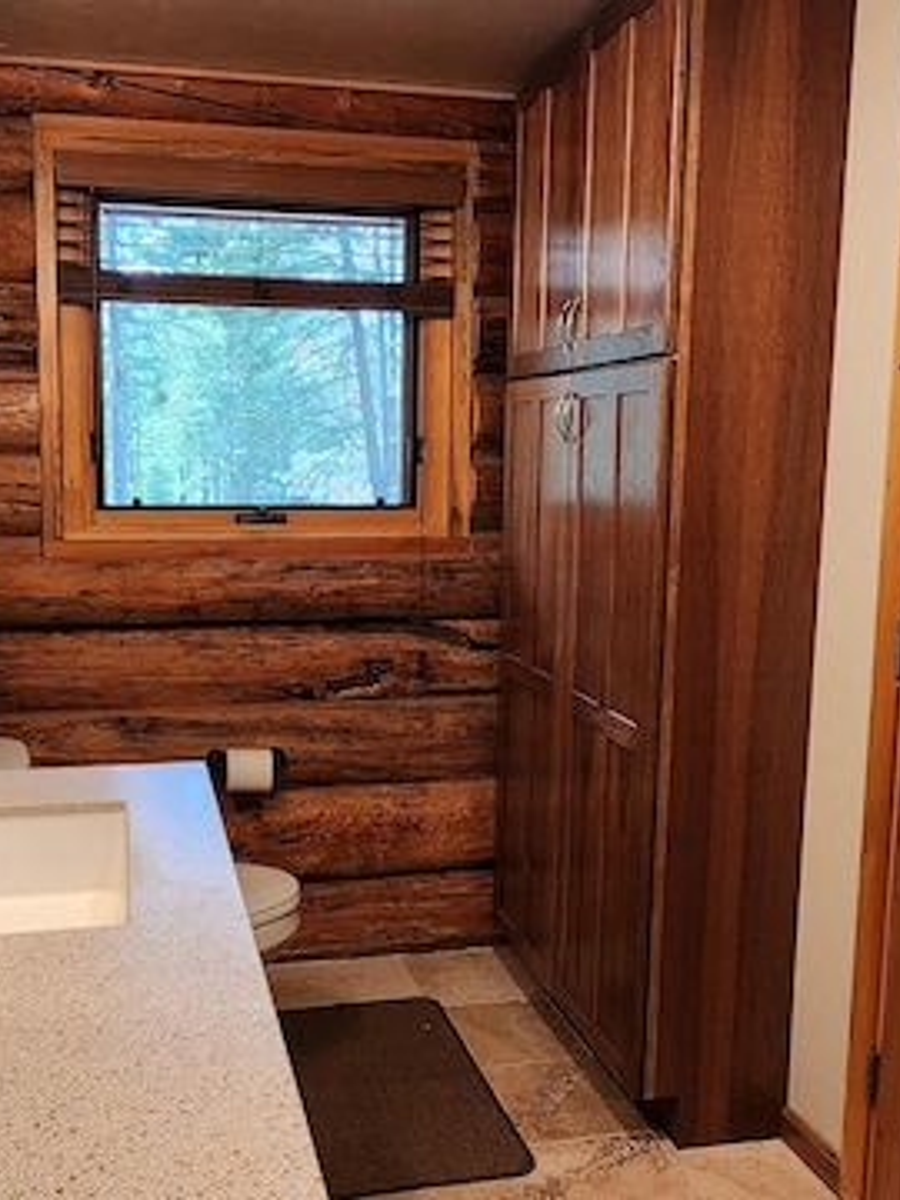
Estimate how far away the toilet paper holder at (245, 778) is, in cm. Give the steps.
Edges: (204, 762), (287, 762)
Actual size ≈ 21.5 cm
Size in the image = 287 - 204 = 83 px
Focal length ≈ 1170 px
Distance = focal length · actual size / size in the image = 1170 · 21.5 / 83 = 303.1 cm
